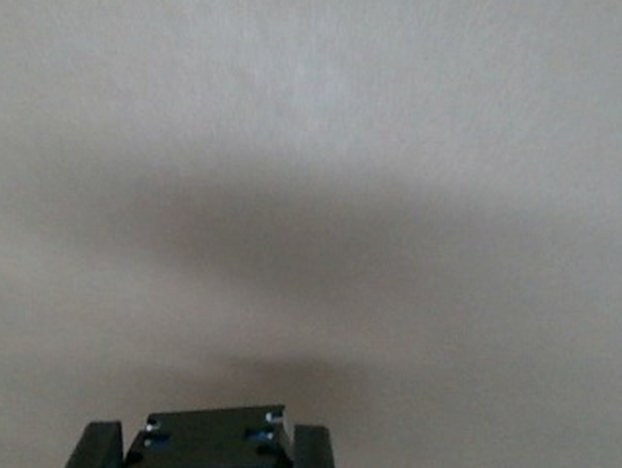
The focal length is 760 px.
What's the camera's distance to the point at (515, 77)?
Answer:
roughly 258 mm
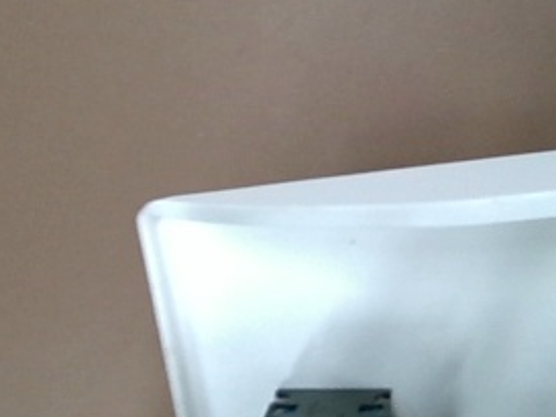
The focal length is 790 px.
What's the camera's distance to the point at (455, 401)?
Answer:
roughly 210 mm
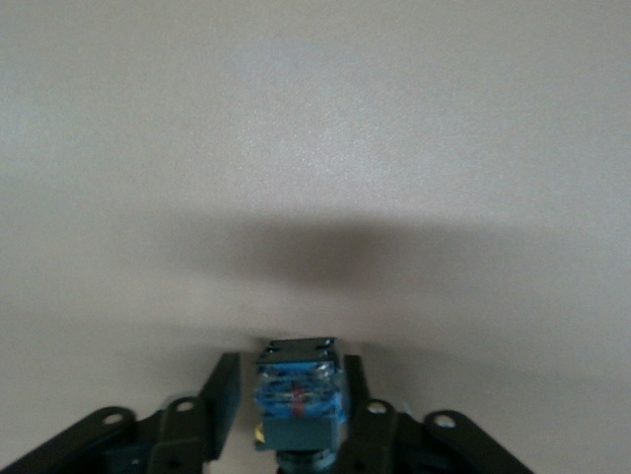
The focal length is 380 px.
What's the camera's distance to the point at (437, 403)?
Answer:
roughly 182 mm
